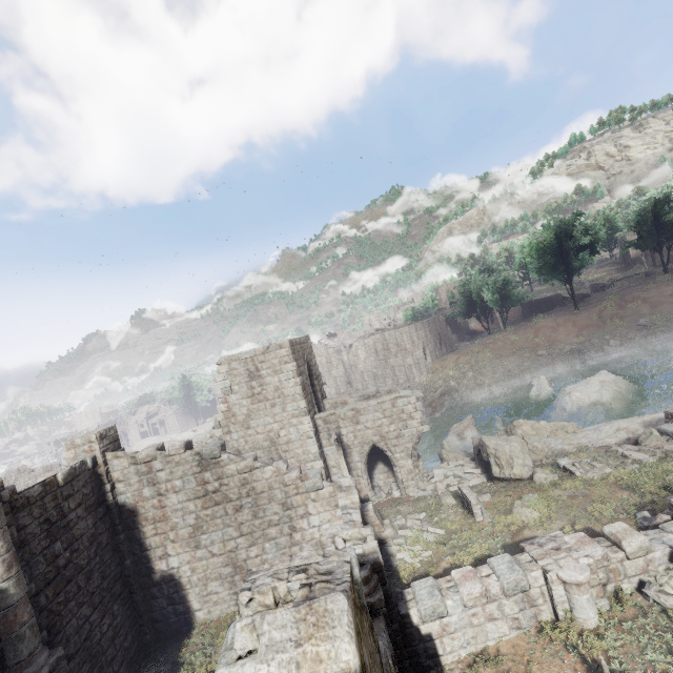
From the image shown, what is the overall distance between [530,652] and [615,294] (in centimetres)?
4680

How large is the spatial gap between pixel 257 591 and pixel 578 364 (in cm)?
4159

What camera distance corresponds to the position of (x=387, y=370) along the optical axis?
4600cm

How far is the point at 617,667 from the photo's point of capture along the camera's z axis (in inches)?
293

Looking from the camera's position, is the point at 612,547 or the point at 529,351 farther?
the point at 529,351

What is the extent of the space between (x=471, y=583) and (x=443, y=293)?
65953 millimetres

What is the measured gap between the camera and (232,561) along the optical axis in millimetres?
13297

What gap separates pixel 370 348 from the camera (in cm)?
4666

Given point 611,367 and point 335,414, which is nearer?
point 335,414

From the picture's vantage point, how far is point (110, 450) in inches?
534

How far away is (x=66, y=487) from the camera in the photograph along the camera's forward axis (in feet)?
37.7

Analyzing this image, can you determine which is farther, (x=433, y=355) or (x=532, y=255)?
(x=433, y=355)

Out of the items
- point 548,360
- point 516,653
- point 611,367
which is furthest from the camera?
point 548,360

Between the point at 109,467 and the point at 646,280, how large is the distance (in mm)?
58502

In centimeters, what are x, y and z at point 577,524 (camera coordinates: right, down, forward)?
(839, 653, 1170)

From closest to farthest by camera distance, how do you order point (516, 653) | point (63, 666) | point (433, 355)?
point (516, 653) → point (63, 666) → point (433, 355)

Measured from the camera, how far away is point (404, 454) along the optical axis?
18.6 m

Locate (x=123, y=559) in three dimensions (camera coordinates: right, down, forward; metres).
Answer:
(-8.16, 8.57, 12.90)

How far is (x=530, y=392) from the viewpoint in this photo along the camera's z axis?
33.8m

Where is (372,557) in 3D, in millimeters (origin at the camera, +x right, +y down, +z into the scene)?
(905, 5519, 8391)

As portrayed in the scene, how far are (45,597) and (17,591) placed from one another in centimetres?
173

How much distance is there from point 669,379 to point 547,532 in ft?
86.7

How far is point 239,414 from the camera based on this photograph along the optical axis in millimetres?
18406
